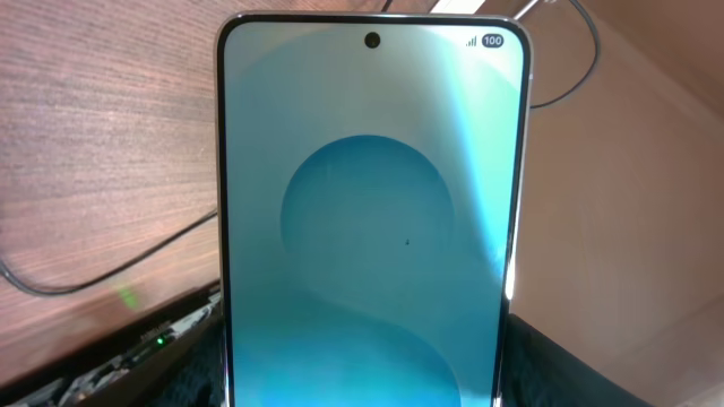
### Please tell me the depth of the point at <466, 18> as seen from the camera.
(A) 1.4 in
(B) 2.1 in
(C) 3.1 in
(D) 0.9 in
(C)

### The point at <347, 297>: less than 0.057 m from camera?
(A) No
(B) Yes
(A)

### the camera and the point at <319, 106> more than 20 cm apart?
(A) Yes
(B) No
(B)

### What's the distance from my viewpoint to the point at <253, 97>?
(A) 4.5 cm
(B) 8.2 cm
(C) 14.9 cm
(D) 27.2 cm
(B)

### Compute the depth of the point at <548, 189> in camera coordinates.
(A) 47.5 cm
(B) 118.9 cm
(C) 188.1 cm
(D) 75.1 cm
(D)

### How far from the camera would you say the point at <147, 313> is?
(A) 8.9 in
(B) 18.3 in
(B)

